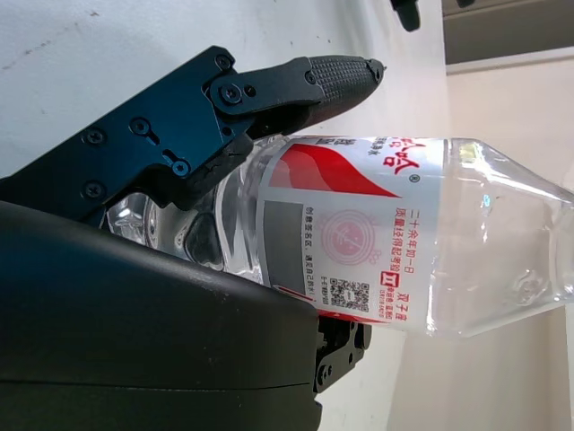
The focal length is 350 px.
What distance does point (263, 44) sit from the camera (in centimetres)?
19.4

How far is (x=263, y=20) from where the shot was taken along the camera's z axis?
19.3cm

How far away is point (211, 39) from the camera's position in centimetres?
16.1

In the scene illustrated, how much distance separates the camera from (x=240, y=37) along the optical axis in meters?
0.179

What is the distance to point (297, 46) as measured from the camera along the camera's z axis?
0.221 meters
